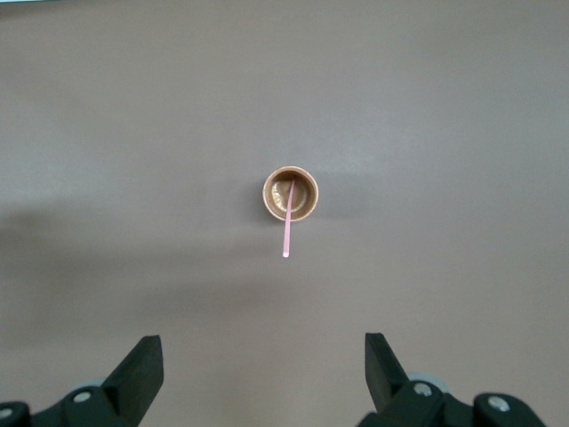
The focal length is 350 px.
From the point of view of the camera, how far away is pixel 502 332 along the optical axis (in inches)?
25.39

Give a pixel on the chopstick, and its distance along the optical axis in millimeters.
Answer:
(288, 227), 471 millimeters

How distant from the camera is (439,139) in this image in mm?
624

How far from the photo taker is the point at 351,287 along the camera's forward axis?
64.1cm

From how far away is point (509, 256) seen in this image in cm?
63.6

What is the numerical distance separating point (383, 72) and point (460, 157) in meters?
0.21

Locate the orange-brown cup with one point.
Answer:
(302,197)

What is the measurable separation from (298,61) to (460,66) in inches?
11.58

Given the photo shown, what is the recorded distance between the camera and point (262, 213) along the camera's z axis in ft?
2.08

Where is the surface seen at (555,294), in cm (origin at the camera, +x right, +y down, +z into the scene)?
(50.5, 15.0, 64.0)

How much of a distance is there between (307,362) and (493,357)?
355mm

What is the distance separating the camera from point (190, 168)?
24.80 inches

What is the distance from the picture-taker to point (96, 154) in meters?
0.63

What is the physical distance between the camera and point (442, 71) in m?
0.62

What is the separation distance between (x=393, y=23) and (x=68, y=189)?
2.187 feet

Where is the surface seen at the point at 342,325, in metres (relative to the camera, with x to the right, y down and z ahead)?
(0.106, 0.207, 0.646)
